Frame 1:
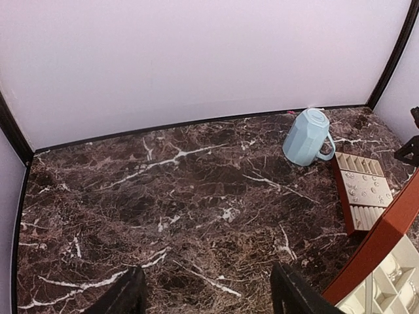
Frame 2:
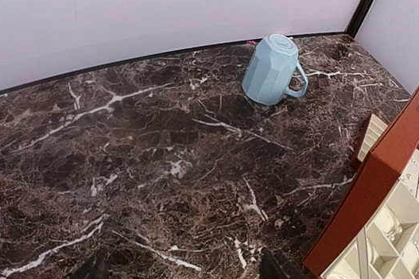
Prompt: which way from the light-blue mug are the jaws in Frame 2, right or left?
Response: Left.

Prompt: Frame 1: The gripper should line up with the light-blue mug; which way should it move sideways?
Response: Right.

